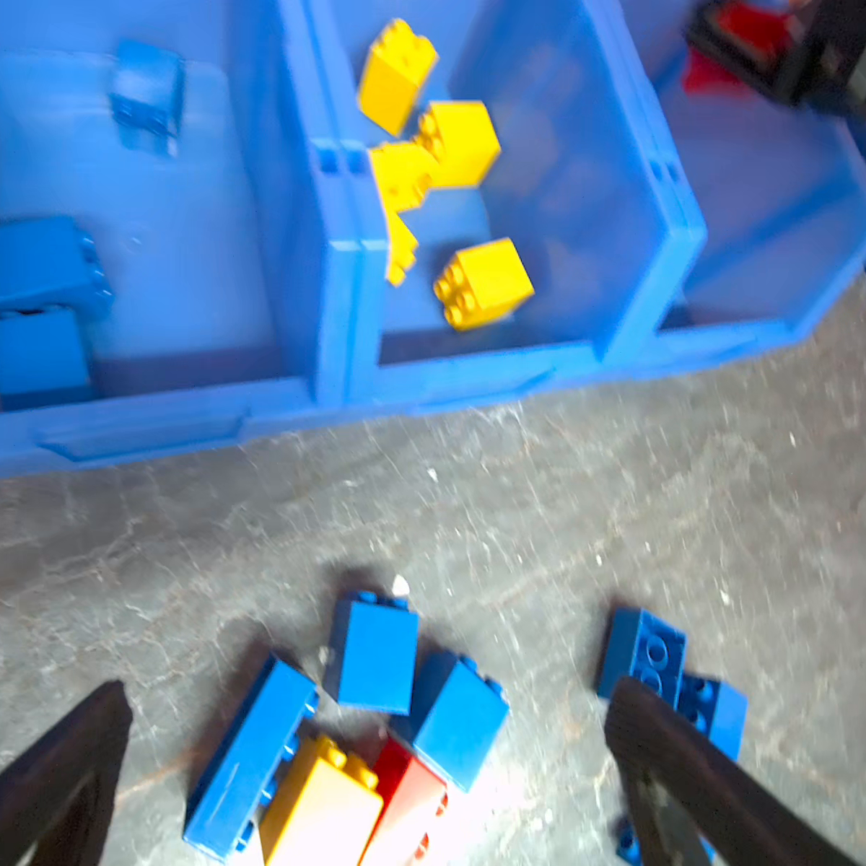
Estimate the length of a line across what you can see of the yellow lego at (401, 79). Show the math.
Real size ≈ 3.6 cm
Opposite edges: (366, 62), (421, 89)
Apparent size = √((421 - 366)² + (89 - 62)²) = 61 px
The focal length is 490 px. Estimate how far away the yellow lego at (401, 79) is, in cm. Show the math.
Depth = focal length × real size / apparent size = 490 × 3.6 / 61 = 28.9 cm
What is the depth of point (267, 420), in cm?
20.0
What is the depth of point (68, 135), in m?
0.259
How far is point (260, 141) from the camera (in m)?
0.236
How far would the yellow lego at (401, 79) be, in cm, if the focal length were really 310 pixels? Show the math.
Depth = focal length × real size / apparent size = 310 × 3.6 / 61 = 18.3 cm
